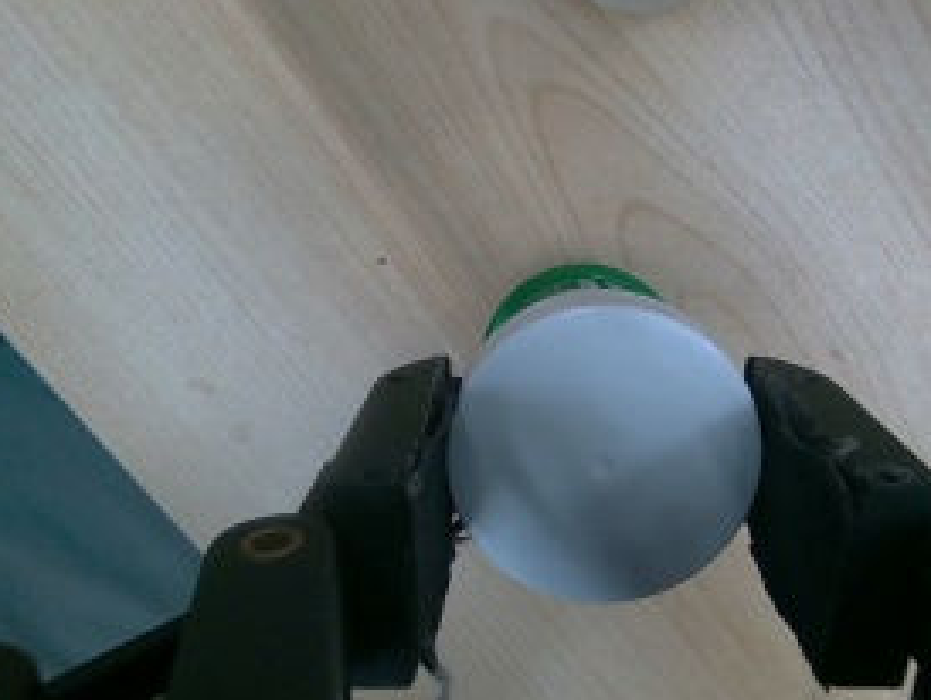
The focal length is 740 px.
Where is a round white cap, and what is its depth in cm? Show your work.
Location: (603, 457)
Edges: (604, 290), (604, 599)
Apparent size = 599 − 290 = 309 px
Physical size ≈ 3.9 cm
Distance from the camera = focal length × physical size ÷ apparent size = 740 × 3.9 ÷ 309 = 9.3 cm
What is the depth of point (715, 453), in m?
0.090
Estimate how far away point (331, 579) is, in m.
0.065
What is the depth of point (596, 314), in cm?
8.8
